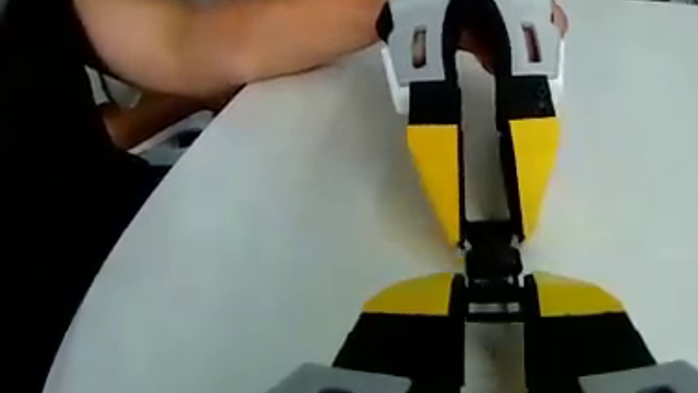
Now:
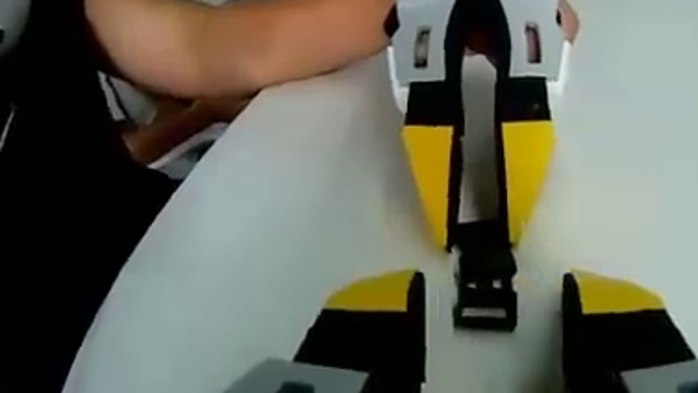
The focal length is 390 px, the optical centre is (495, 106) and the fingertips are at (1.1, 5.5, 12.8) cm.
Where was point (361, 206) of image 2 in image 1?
[352, 205]
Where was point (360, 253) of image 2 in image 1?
[354, 252]
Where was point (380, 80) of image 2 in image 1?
[372, 78]
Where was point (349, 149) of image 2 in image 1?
[337, 146]
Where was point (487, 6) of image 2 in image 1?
[482, 7]
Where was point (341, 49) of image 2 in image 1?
[331, 45]
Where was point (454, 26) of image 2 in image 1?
[448, 26]
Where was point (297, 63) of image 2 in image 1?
[286, 57]
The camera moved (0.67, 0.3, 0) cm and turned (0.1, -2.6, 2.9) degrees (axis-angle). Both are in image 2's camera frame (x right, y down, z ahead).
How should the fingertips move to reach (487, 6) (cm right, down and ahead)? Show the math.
Same point in image 1: (482, 7)
Lens distortion: small
Corrected for the turn = (482, 7) rotated by (-0.1, 2.6, -2.9) degrees = (495, 8)
Shift in x = 495 - 487 = 8 px, too small to triangulate
Depth ≈ 18.8 cm
Right of the camera = (x - centre x) · depth / focal length = (487 - 495) · 18.8 / 390 = -0.4 cm
Down from the camera = (y - centre y) · depth / focal length = (6 - 106) · 18.8 / 390 = -4.8 cm
From the fingertips = (right, down, depth) - fingertips = (-0.4, -4.8, 18.8) - (1.1, 5.5, 12.8) = (-1.5, -10.3, 6.0) cm
Between the fingers? no
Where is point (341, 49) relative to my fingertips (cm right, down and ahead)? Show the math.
Same point in image 1: (331, 45)
Lens distortion: too large to triangulate
Depth ≈ 30.3 cm
Right of the camera ≈ -12.7 cm
Down from the camera ≈ -4.8 cm
From the fingertips = (right, down, depth) - fingertips = (-12.7, -4.8, 30.3) - (1.1, 5.5, 12.8) = (-13.8, -10.3, 17.5) cm
Between the fingers? no
